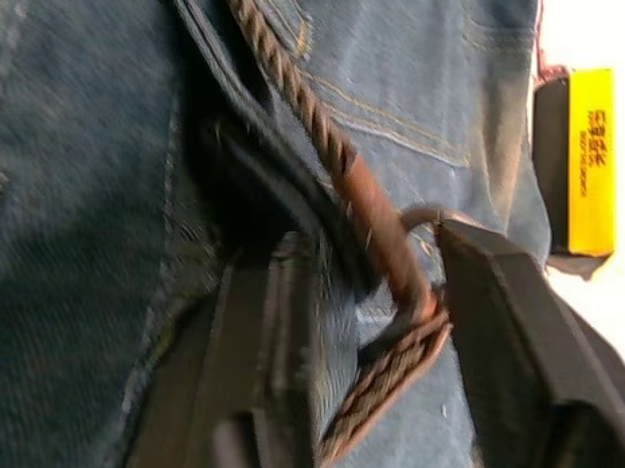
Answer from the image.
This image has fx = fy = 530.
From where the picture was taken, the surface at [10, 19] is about 8.3 centimeters away.
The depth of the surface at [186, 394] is 6.1 centimeters.
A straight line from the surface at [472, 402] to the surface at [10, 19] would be 9.5 centimeters long.
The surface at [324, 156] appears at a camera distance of 10.1 centimeters.
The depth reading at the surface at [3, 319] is 8.0 centimeters.
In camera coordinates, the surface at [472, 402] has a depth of 8.4 centimeters.
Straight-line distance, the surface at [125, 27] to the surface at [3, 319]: 5.5 centimeters.
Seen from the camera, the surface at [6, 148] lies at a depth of 8.1 centimeters.
